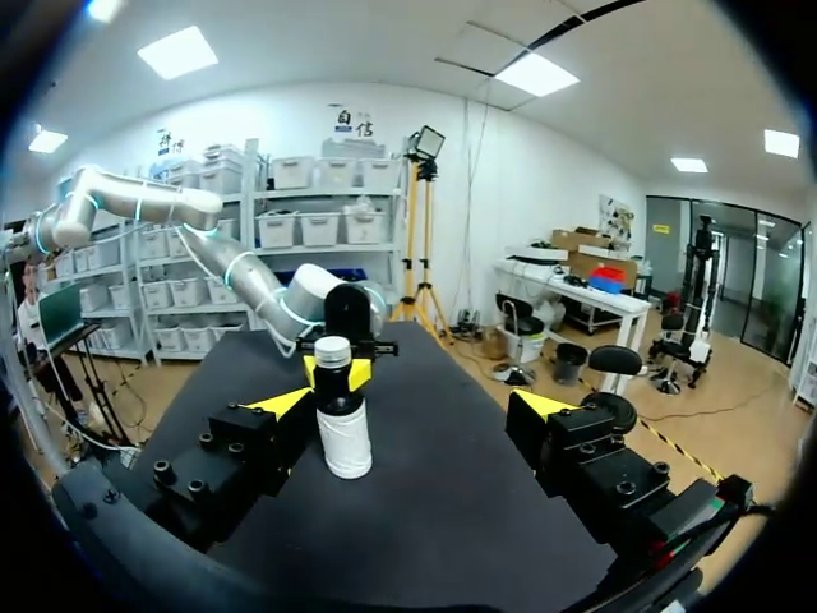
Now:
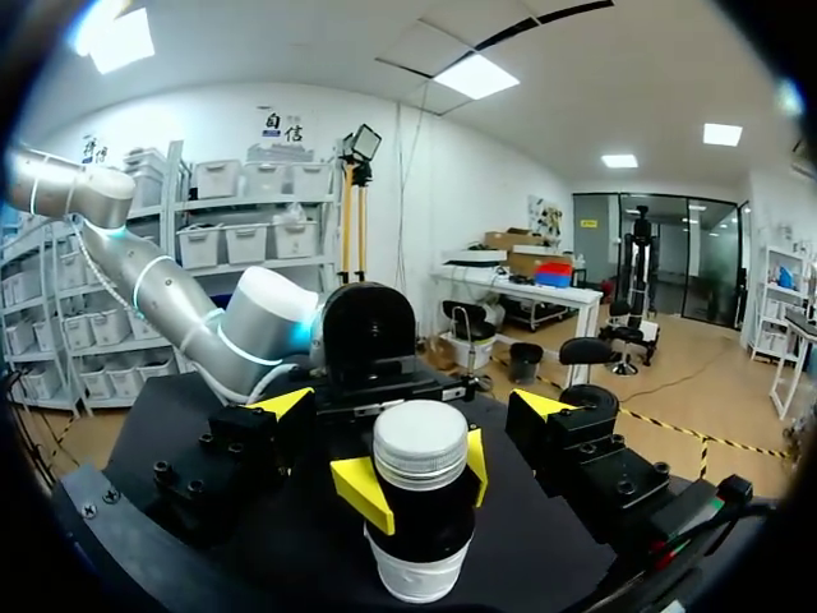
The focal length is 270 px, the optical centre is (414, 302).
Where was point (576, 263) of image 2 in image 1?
[641, 270]
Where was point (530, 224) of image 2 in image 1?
[600, 224]
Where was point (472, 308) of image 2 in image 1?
[522, 304]
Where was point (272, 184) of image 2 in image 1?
[344, 177]
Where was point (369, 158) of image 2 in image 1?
[434, 156]
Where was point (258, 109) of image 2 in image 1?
[329, 106]
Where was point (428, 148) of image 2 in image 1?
[496, 144]
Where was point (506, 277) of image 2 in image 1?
[561, 277]
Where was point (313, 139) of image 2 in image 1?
[384, 134]
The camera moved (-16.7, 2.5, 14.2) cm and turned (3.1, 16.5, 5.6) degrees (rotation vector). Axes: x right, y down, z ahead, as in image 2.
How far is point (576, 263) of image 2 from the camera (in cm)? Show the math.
Same point in image 1: (641, 270)
Lens distortion: too large to triangulate
Depth ≈ 351.7 cm
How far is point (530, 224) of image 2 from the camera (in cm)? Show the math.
Same point in image 1: (600, 224)
Lens distortion: too large to triangulate
Depth ≈ 384.8 cm
